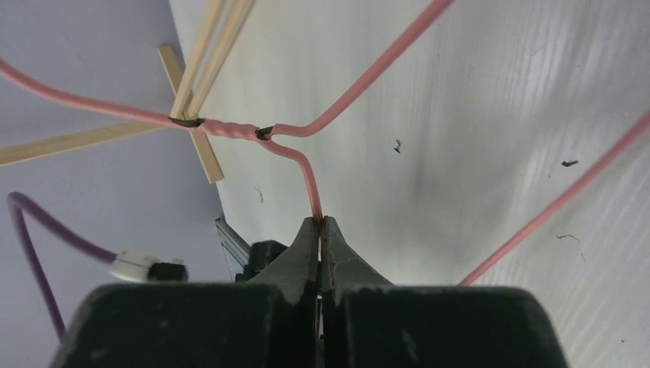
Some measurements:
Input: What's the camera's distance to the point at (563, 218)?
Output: The camera is 18.2 centimeters from the point at (563, 218).
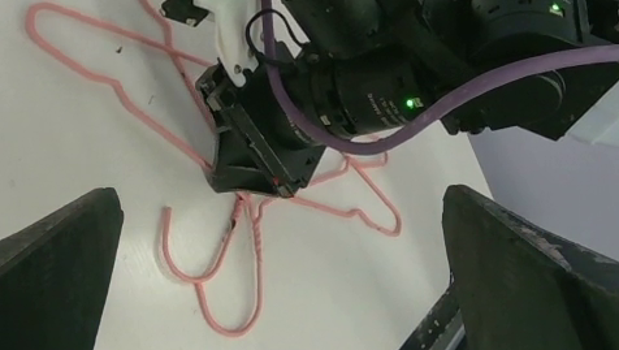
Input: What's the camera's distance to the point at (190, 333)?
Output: The camera is 40.1 centimeters from the point at (190, 333).
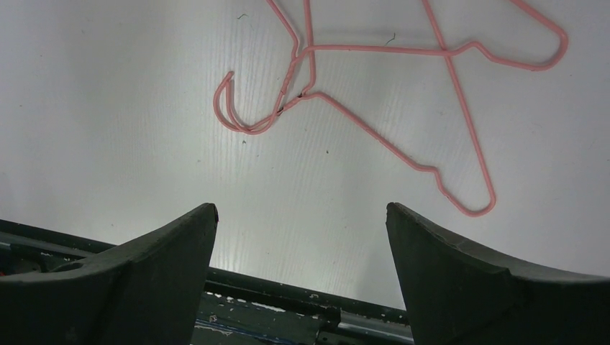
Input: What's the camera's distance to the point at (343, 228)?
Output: The camera is 36.2 centimeters from the point at (343, 228).
